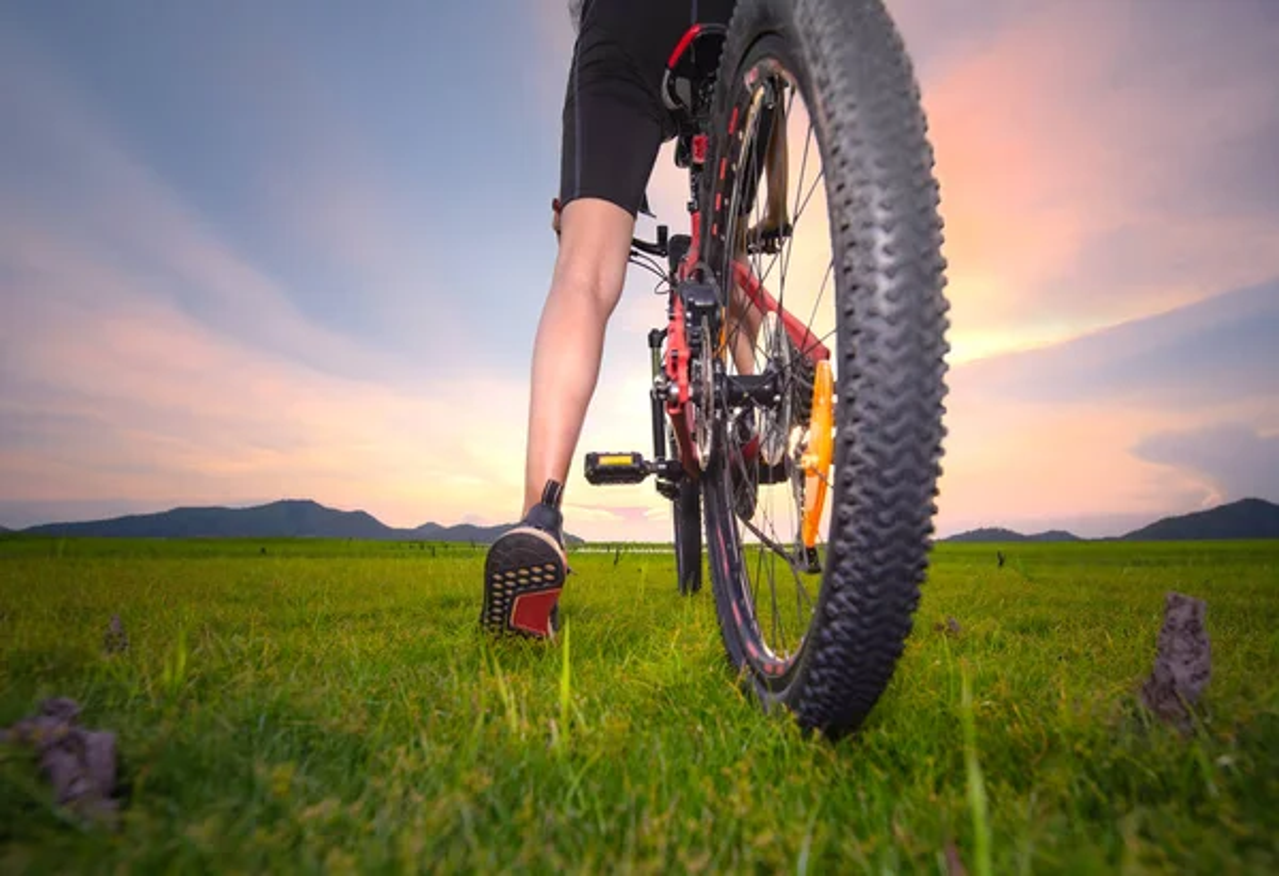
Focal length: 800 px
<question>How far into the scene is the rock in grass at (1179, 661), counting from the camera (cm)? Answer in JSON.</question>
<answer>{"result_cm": 75.7}</answer>
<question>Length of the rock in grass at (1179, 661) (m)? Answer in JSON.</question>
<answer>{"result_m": 0.120}</answer>
